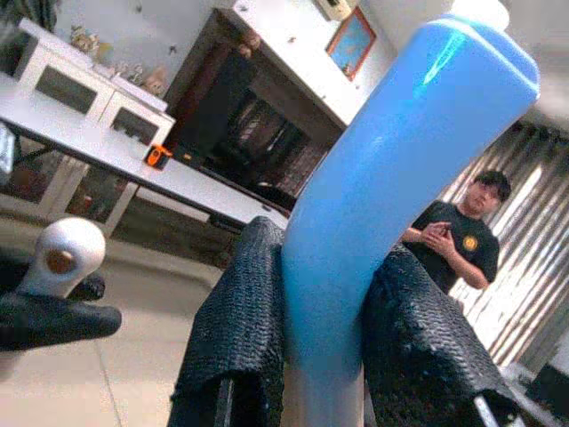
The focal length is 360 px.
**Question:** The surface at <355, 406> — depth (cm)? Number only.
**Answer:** 8.5

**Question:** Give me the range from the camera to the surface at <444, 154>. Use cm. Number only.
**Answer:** 7.4

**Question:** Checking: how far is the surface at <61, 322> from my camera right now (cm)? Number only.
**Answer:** 17.6

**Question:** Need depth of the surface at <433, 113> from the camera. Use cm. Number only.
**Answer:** 7.1

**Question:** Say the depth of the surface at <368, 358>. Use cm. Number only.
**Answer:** 7.6

